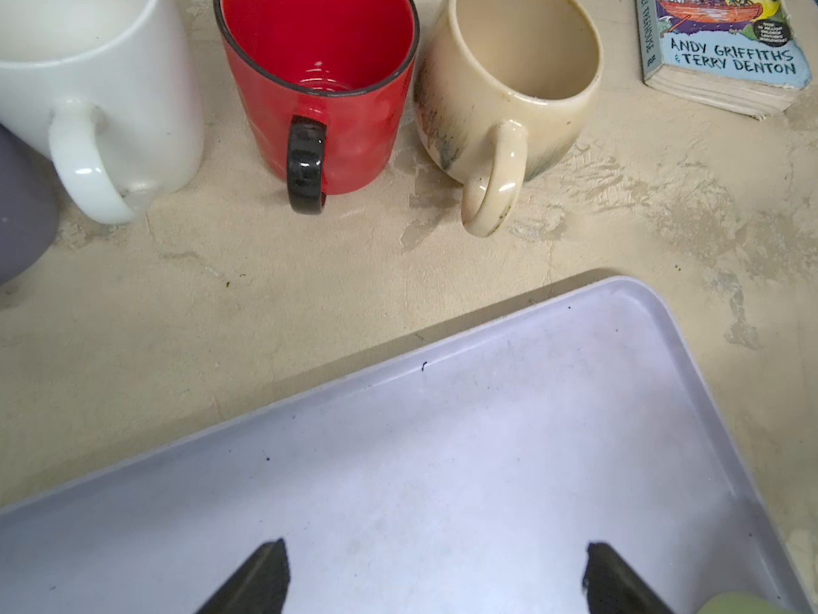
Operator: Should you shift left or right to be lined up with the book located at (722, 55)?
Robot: Going by the photo, right.
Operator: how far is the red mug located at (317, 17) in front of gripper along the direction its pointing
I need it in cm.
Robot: The red mug located at (317, 17): 20.1 cm.
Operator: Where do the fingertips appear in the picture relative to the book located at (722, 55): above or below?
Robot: In the picture, the fingertips are below the book located at (722, 55).
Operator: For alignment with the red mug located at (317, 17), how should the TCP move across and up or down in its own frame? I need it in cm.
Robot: Move the gripper 6.2 cm left and 11.6 cm up.
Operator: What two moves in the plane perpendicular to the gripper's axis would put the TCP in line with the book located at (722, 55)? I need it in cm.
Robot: To center the book located at (722, 55) on the tool axis, the gripper moves 24.6 cm right and 10.4 cm up.
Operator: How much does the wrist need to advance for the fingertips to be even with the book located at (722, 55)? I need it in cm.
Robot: 32.3 cm.
